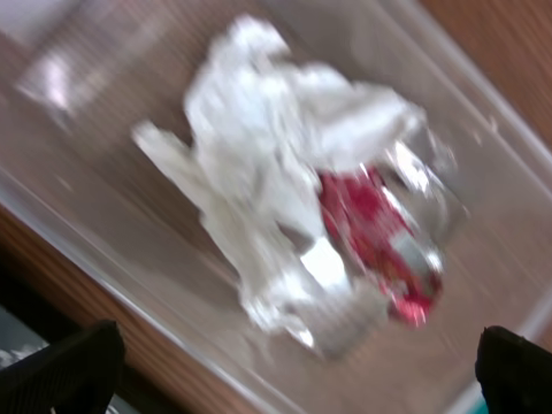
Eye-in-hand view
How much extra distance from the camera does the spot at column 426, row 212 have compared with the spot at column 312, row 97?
About 4.0 centimetres

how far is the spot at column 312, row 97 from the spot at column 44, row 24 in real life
About 17.8 centimetres

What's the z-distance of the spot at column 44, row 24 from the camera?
About 24.7 centimetres

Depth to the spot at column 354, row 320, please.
About 27.2 centimetres

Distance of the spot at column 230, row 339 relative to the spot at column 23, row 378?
About 21.3 centimetres

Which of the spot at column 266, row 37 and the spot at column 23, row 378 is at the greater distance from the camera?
The spot at column 266, row 37

